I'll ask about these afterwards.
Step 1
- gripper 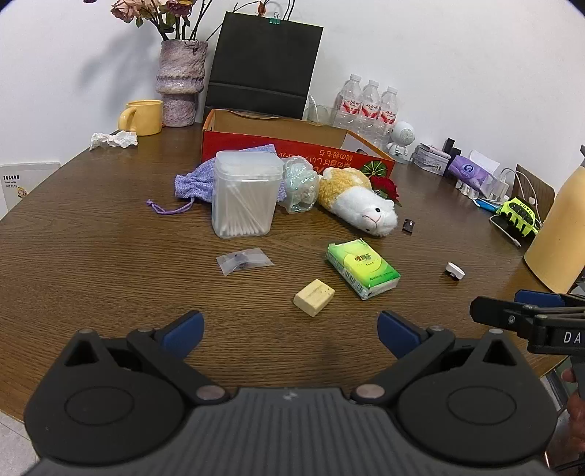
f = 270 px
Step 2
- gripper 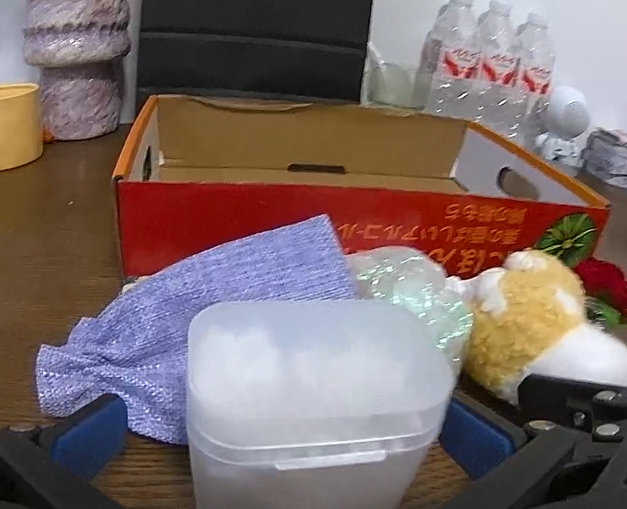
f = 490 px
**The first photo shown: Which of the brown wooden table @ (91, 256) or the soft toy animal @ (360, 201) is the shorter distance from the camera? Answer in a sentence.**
From the camera's viewpoint, the closer of the brown wooden table @ (91, 256) and the soft toy animal @ (360, 201) is the brown wooden table.

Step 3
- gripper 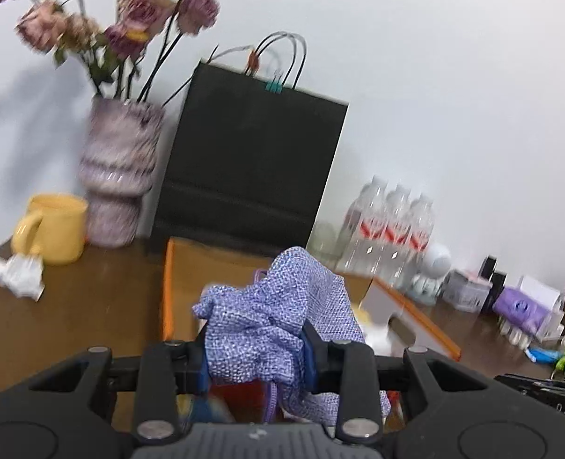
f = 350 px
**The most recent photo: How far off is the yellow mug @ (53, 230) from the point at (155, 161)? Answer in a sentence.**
The distance separating the point at (155, 161) and the yellow mug @ (53, 230) is roughly 21 centimetres.

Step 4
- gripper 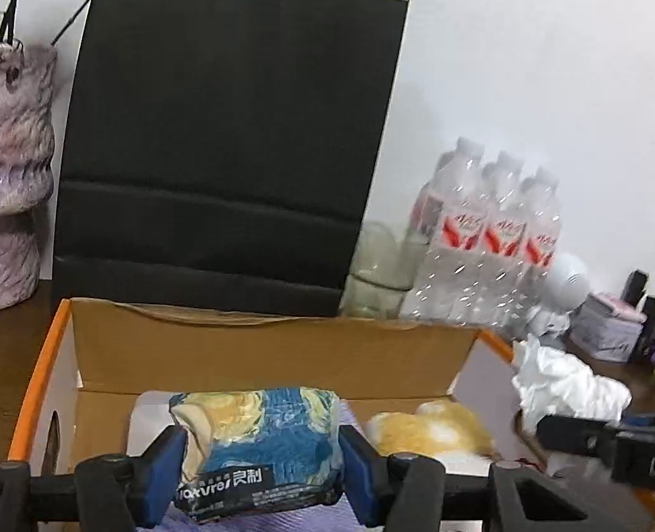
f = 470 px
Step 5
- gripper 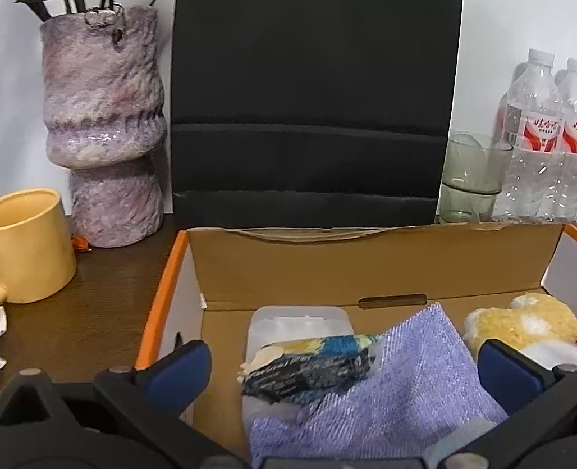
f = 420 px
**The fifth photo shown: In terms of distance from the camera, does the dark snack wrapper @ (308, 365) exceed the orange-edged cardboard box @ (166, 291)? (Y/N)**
N

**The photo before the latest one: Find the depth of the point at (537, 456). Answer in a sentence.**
The estimated depth of the point at (537, 456) from the camera is 30 centimetres.

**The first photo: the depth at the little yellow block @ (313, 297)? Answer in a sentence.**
The little yellow block @ (313, 297) lies at roughly 22 centimetres from the camera.

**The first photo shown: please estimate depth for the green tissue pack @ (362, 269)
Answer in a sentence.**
In camera coordinates, the green tissue pack @ (362, 269) has a depth of 25 centimetres.

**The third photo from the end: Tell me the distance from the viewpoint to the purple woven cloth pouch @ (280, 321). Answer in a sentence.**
The purple woven cloth pouch @ (280, 321) lies at roughly 13 centimetres from the camera.

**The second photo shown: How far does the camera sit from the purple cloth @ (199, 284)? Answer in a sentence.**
The range from the camera to the purple cloth @ (199, 284) is 19 centimetres.

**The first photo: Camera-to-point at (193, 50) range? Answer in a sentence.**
The estimated depth of the point at (193, 50) from the camera is 51 centimetres.

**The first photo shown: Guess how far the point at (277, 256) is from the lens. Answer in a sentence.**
Measured from the camera, the point at (277, 256) is 27 centimetres away.

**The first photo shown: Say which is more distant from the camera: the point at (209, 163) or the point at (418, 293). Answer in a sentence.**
From the camera's viewpoint, the farther of the point at (209, 163) and the point at (418, 293) is the point at (209, 163).

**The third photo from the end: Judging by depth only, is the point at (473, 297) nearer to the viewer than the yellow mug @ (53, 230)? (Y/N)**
N

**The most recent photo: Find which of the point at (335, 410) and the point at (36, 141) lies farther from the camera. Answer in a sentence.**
Seen from the camera, of the point at (335, 410) and the point at (36, 141) the further one is the point at (36, 141).

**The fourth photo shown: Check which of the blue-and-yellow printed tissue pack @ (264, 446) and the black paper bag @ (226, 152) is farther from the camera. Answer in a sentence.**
Between the blue-and-yellow printed tissue pack @ (264, 446) and the black paper bag @ (226, 152), the one lying at greater depth is the black paper bag.

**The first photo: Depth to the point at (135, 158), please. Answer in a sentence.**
From the lens, the point at (135, 158) is about 41 centimetres away.

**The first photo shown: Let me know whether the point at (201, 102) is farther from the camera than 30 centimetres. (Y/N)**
Y

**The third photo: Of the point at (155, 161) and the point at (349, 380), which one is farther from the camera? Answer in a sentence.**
Depth comparison of the point at (349, 380) and the point at (155, 161): the farther is the point at (155, 161).

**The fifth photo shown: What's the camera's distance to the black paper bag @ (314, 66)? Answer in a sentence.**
Seen from the camera, the black paper bag @ (314, 66) lies at a depth of 34 centimetres.

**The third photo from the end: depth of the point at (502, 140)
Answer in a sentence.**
The estimated depth of the point at (502, 140) from the camera is 75 centimetres.

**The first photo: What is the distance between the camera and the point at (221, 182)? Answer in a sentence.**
Looking through the camera, the point at (221, 182) is about 24 centimetres away.

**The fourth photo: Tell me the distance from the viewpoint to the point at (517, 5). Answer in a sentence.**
The point at (517, 5) sits 48 centimetres from the camera.

